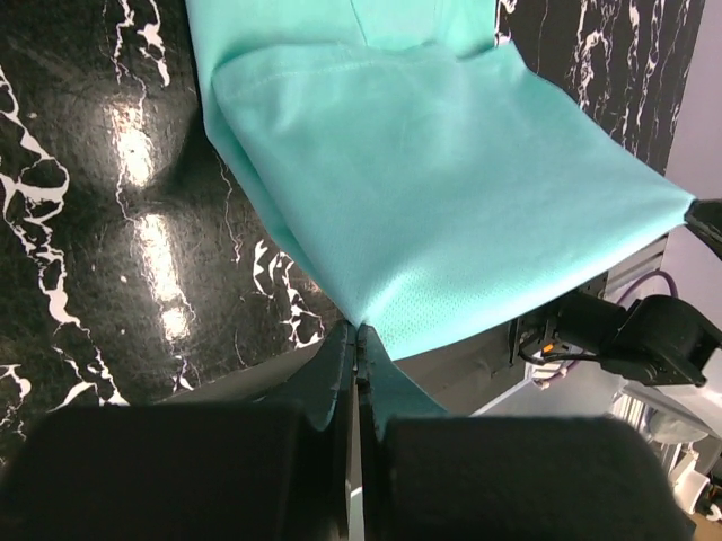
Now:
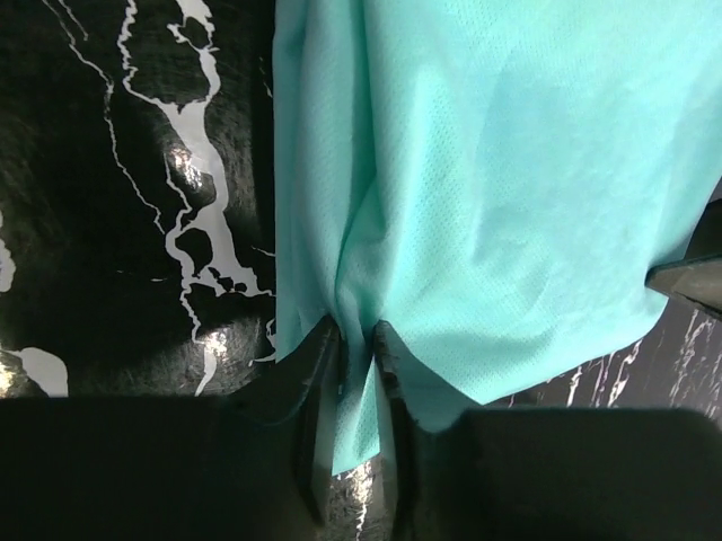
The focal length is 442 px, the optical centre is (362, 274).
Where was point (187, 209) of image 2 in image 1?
out of view
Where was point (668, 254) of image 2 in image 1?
out of view
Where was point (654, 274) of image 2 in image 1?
out of view
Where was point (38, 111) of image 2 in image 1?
out of view
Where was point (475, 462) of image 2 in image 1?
on the gripper
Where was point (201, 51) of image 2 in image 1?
out of view
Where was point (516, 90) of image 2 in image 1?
out of view
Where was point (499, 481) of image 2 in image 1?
on the gripper
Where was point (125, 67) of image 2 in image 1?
out of view
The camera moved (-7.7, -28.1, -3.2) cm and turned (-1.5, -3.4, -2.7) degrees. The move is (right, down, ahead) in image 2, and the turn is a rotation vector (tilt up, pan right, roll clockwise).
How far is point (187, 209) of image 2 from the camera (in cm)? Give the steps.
In image 1: out of view, so can't triangulate
Depth ≈ 12.7 cm
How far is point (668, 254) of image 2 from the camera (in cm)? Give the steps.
In image 1: out of view, so can't triangulate
Depth ≈ 24.0 cm
